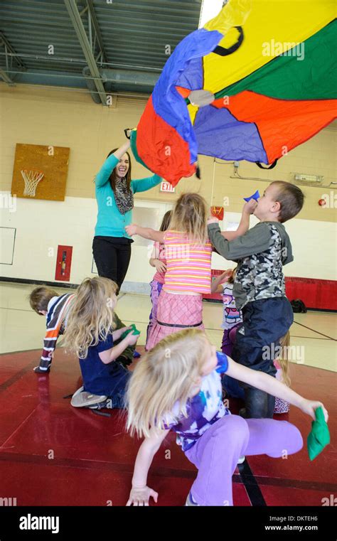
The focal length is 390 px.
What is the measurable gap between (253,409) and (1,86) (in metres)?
8.49

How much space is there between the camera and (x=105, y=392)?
6.22 feet

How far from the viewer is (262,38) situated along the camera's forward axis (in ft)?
6.40

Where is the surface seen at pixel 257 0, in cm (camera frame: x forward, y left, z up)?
(177, -41, 124)

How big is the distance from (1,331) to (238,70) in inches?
104

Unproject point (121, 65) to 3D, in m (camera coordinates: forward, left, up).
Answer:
(6.62, 0.81, 3.52)

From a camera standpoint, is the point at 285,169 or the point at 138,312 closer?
the point at 138,312

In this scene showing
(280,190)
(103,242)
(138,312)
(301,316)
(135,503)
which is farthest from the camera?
(301,316)

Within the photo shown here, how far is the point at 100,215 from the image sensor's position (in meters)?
2.64

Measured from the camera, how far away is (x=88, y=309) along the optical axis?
1.86 meters

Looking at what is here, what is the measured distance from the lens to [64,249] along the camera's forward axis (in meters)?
7.88

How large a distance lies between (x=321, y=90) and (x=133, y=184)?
55.3 inches

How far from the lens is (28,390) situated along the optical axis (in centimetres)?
197

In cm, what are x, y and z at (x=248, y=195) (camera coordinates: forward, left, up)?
(797, -165, 154)

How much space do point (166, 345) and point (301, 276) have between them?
7502mm

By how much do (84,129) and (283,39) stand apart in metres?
6.52

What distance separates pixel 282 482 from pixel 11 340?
7.55ft

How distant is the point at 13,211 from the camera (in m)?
7.85

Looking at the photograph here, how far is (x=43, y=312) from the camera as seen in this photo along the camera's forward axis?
244 centimetres

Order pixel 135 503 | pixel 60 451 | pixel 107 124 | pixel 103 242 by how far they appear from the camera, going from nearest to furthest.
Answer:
pixel 135 503, pixel 60 451, pixel 103 242, pixel 107 124

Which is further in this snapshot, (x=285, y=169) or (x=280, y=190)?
(x=285, y=169)

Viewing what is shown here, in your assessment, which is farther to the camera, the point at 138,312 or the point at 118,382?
the point at 138,312

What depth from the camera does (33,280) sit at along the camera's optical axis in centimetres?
786
